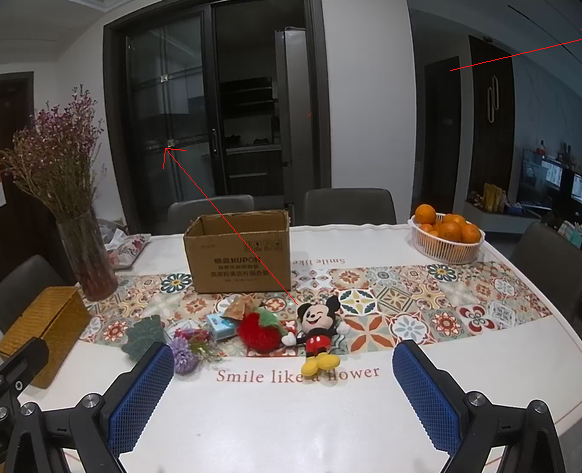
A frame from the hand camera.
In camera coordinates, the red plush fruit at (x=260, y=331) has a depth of 42.6 cm.
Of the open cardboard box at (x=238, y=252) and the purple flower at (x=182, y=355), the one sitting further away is the open cardboard box.
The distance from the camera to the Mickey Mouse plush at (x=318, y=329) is 43.6 cm.
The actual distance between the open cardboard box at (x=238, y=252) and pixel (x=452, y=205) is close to 310.1 cm.
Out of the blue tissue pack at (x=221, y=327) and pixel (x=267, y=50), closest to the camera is the blue tissue pack at (x=221, y=327).
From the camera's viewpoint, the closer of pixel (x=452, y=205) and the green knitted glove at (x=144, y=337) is the green knitted glove at (x=144, y=337).
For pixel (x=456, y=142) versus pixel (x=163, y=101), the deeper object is pixel (x=456, y=142).
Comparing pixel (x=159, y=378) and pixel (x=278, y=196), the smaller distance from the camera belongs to pixel (x=159, y=378).
